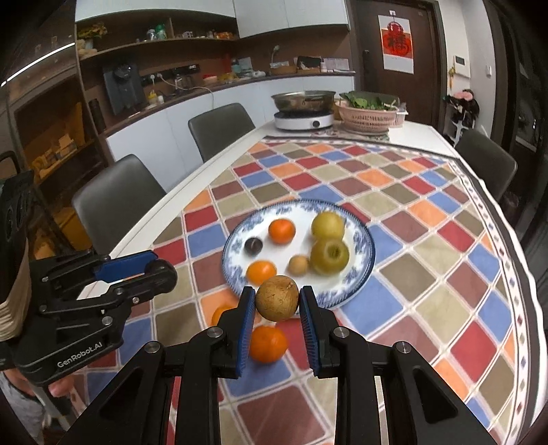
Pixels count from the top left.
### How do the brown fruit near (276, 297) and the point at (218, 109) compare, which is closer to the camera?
brown fruit near (276, 297)

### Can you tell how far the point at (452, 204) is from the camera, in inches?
12.9

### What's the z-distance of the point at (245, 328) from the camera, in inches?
3.2

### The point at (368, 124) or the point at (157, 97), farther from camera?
point at (157, 97)

